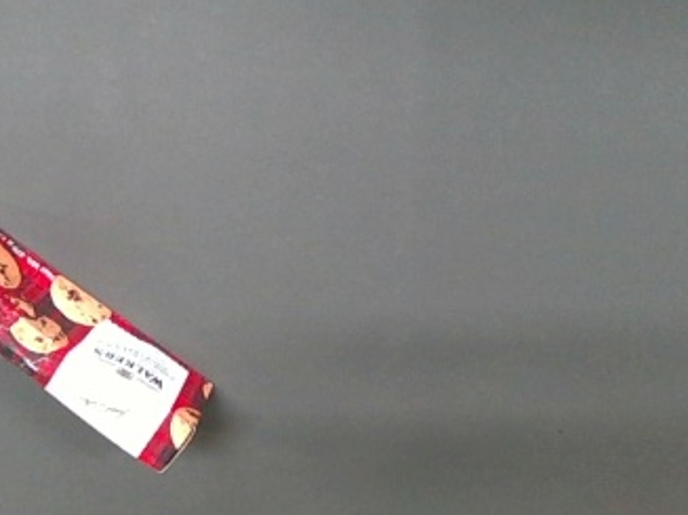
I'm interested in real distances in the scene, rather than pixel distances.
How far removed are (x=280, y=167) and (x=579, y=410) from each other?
270 mm

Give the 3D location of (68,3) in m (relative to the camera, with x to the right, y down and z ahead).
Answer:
(-0.176, -0.163, 0.505)

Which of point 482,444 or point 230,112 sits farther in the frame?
point 482,444

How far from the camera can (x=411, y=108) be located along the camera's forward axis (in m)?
0.55

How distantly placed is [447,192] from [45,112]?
269mm

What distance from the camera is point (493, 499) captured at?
0.60m

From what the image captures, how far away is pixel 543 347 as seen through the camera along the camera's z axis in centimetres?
58.2

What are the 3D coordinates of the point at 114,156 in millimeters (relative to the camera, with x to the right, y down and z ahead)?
(-151, -67, 523)

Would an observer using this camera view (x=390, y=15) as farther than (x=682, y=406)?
No

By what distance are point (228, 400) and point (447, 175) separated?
212 millimetres

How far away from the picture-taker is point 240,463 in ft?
1.86

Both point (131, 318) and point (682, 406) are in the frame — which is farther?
point (682, 406)

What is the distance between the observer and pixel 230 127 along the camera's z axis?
53.1cm

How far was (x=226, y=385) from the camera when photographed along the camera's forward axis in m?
0.56

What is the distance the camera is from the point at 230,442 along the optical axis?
56.3 centimetres

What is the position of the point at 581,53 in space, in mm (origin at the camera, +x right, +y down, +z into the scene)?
(150, -131, 554)

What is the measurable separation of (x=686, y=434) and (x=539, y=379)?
113 millimetres

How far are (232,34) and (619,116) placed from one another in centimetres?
25.8

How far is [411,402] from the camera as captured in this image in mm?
577

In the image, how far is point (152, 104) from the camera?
52.2 cm
